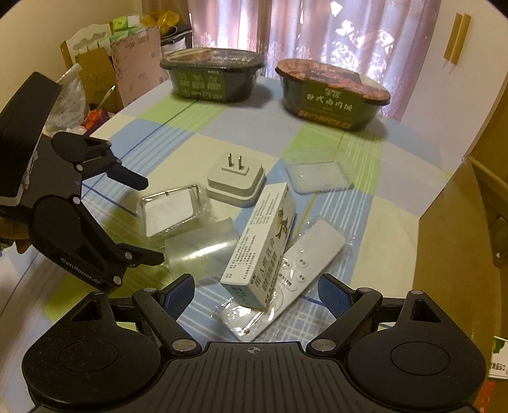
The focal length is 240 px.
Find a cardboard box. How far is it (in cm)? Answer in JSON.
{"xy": [249, 275], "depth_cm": 17.2}
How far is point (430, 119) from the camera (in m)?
0.662
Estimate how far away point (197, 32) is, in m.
1.127
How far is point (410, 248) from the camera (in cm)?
25.5
